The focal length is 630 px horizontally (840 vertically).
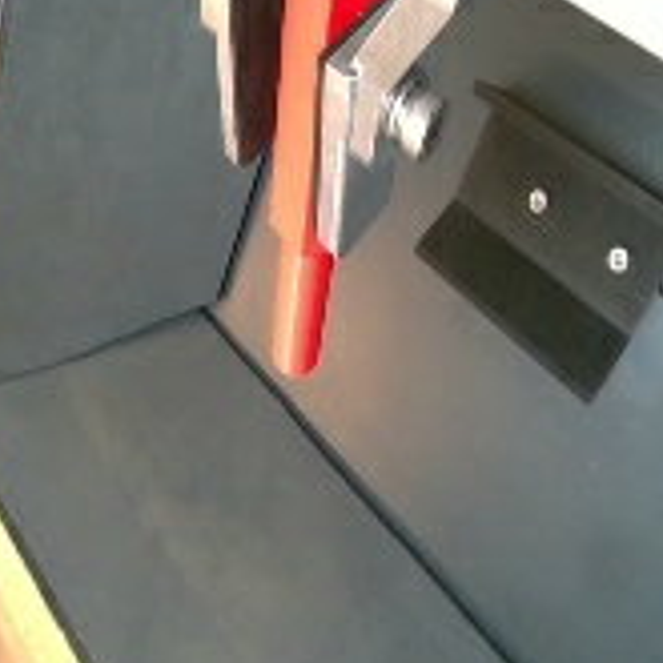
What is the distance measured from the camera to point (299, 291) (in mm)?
171

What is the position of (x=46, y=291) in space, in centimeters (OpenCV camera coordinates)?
(-23.8, -2.5, 50.2)

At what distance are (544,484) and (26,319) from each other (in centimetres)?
41.1

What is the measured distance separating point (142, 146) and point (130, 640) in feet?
0.90

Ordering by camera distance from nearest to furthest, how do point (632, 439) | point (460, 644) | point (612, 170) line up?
point (612, 170) → point (632, 439) → point (460, 644)

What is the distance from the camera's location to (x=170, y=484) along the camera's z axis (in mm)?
481

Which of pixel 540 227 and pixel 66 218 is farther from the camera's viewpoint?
pixel 66 218

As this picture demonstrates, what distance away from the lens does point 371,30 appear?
109 millimetres

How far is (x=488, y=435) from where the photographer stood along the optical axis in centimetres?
42.2

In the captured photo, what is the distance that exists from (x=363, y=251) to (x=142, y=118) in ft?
0.60

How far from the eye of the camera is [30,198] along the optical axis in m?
0.47

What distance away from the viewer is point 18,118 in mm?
448

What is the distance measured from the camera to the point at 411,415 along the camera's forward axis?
1.472 ft

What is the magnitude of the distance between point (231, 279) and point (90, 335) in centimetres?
12.7

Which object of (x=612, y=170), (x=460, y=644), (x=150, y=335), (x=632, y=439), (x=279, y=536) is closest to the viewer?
(x=612, y=170)

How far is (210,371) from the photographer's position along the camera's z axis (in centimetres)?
51.5

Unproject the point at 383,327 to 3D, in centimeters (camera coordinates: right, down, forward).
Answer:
(3.6, -0.2, 45.3)

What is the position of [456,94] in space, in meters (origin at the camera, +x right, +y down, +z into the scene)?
(0.080, -0.115, 0.409)

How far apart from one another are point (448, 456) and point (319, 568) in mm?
109

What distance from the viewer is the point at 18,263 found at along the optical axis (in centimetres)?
49.0

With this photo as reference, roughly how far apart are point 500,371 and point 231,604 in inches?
8.69

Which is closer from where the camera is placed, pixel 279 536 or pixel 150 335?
pixel 279 536
